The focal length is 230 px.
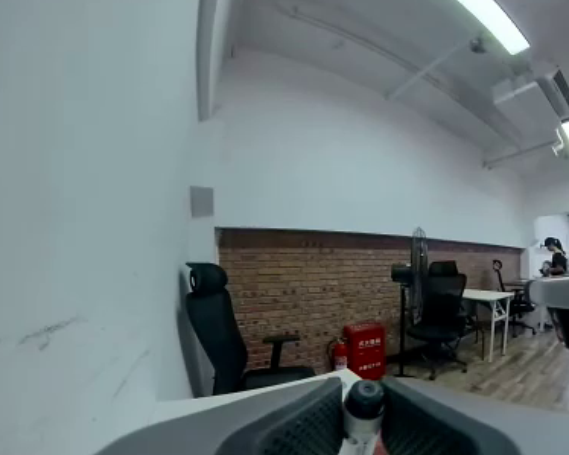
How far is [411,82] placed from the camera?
2039 mm

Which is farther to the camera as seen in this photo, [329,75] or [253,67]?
[329,75]

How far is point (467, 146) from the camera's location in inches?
106.67

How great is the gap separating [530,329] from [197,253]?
4.355 metres

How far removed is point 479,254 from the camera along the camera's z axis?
2.609 metres

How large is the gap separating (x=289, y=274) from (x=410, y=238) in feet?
4.440

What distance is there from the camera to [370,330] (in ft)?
5.786

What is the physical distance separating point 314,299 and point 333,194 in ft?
3.068

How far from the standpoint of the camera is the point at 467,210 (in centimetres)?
247.4

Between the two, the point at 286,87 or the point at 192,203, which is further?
the point at 286,87

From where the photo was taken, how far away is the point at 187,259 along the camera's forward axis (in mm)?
1476

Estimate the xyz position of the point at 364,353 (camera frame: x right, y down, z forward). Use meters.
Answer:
(0.649, 1.102, 1.714)

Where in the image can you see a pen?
(352,452)

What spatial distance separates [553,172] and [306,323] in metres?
5.307

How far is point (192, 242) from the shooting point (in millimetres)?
1597

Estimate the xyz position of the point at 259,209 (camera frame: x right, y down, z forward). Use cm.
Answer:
(-19.1, -13.9, 181.2)

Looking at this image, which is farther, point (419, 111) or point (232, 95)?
point (419, 111)

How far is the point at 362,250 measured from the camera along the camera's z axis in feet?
6.915
